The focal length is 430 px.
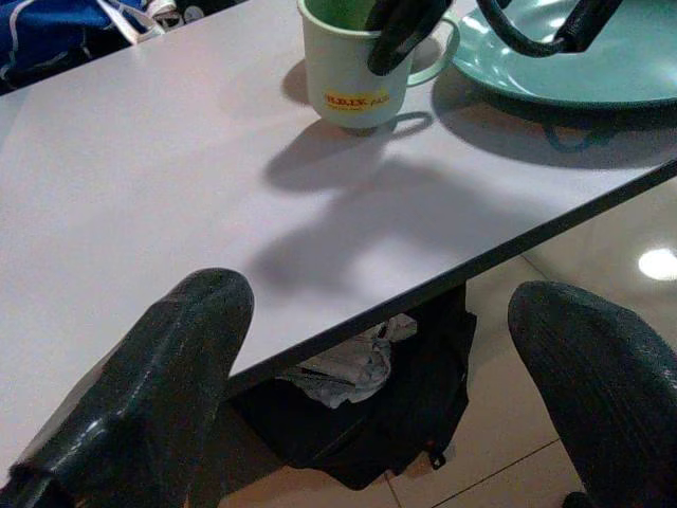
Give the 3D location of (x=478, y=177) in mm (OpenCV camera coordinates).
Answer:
(86, -48, 271)

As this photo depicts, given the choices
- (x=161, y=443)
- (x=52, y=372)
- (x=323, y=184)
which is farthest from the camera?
(x=323, y=184)

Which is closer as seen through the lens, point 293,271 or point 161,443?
point 161,443

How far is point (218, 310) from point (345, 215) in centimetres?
19.5

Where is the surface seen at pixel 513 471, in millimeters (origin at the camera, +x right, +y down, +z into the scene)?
(296, 377, 741)

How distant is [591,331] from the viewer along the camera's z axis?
0.073 meters

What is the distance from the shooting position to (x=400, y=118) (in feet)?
1.042

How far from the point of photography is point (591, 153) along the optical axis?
269 millimetres

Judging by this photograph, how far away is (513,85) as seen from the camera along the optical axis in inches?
12.44

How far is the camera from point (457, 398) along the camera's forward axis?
0.778 m

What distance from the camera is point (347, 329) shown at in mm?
236

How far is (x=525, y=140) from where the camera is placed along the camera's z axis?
0.283 m

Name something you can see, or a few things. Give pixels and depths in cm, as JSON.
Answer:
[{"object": "yellow label", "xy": [358, 102], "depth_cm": 29.2}]

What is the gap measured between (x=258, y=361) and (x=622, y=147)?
0.837 ft

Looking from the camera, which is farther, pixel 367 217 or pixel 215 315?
pixel 367 217

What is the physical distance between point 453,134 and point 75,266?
10.46 inches

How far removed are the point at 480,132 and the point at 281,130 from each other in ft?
0.478

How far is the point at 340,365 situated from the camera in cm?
69.3
